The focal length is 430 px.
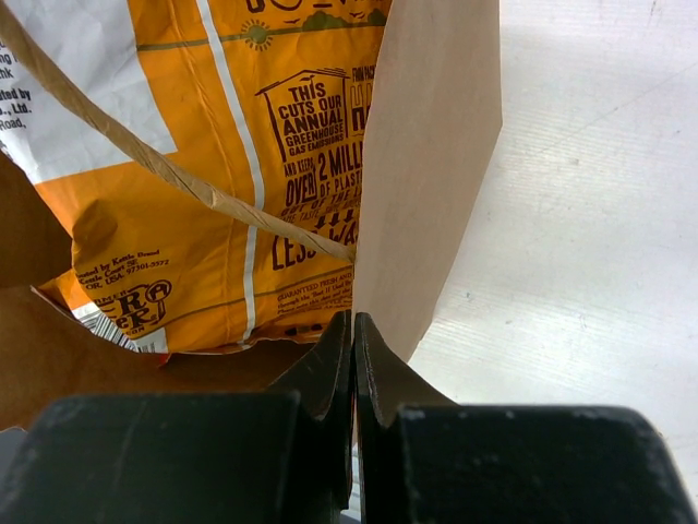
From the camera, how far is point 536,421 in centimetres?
3.3

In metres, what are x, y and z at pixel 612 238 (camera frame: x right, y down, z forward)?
(0.216, -0.026, 0.361)

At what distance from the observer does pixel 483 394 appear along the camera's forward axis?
0.413 m

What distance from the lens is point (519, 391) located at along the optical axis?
402 mm

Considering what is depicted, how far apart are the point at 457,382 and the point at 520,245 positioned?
0.145 meters

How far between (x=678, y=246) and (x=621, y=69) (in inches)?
5.93

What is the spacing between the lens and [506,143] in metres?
0.374

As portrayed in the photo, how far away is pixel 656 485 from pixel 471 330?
390 millimetres

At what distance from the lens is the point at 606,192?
1.166 feet

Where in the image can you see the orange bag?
(219, 164)

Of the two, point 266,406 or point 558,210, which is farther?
point 558,210

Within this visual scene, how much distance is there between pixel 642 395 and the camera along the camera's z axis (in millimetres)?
370

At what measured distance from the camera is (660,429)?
14.55 inches

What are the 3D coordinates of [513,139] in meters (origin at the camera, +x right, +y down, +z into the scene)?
(0.135, -0.113, 0.372)

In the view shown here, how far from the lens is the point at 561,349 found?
0.386m

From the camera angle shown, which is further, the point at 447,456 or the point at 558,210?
the point at 558,210

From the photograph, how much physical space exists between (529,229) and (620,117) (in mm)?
113

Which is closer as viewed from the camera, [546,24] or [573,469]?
[573,469]
